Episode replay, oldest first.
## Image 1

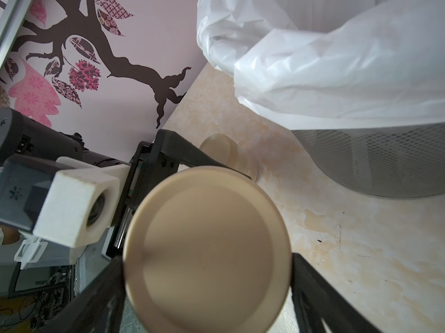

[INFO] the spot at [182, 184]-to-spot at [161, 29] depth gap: 19 inches
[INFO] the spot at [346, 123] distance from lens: 4 inches
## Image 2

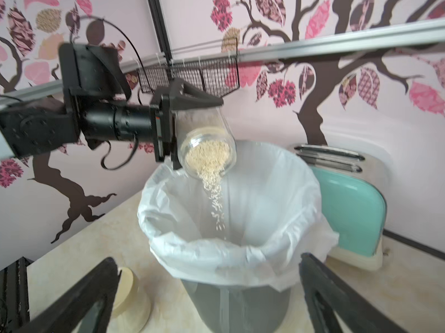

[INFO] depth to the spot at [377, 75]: 17 inches
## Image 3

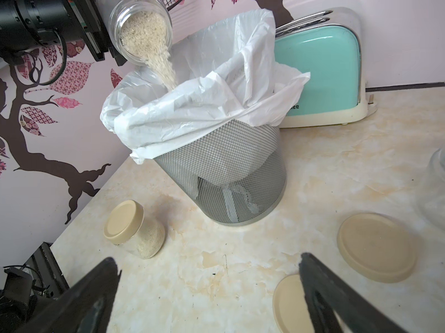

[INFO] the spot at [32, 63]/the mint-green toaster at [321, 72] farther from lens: the spot at [32, 63]
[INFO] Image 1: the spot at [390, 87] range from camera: 3 inches
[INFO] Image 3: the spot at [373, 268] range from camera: 11 inches
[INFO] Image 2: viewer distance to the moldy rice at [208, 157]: 10 inches
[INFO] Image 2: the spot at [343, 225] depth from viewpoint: 17 inches
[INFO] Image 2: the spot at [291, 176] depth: 13 inches
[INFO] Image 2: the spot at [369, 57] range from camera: 17 inches
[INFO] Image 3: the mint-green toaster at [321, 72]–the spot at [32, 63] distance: 32 inches
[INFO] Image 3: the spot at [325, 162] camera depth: 16 inches
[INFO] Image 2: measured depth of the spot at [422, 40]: 13 inches
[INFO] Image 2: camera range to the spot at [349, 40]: 16 inches
